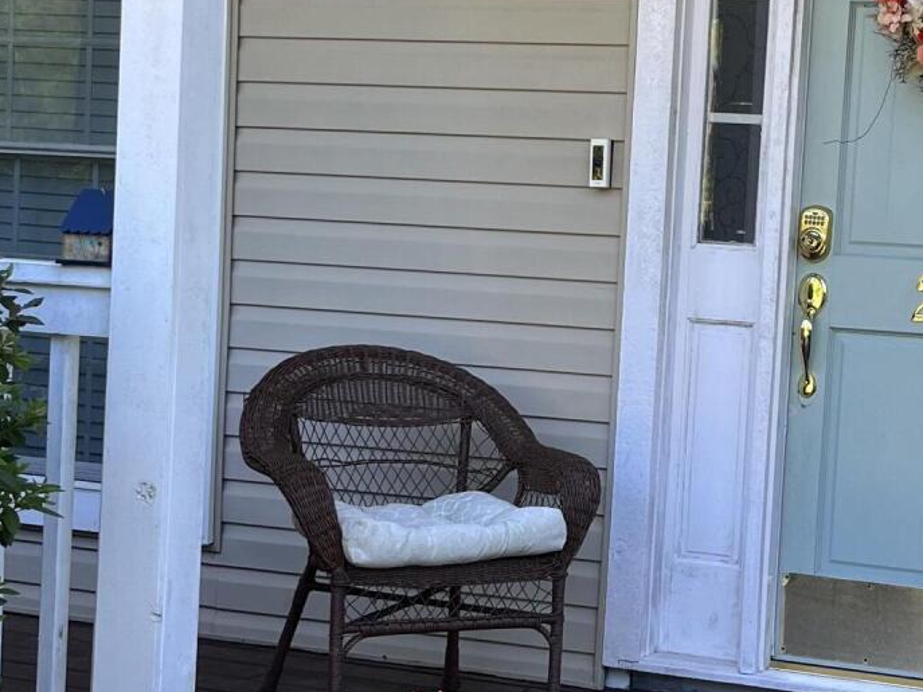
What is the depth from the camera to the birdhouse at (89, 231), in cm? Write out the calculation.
Opposite edges: (88, 185), (85, 265)
Real size parallel to the image plane: about 15.0 cm
Size in pixels = sqrt((88 - 85)^2 + (265 - 185)^2) = 80 px
Focal length: about 2020 px
Depth = focal length * real size / size in pixels = 2020 * 15.0 / 80 = 378.8 cm
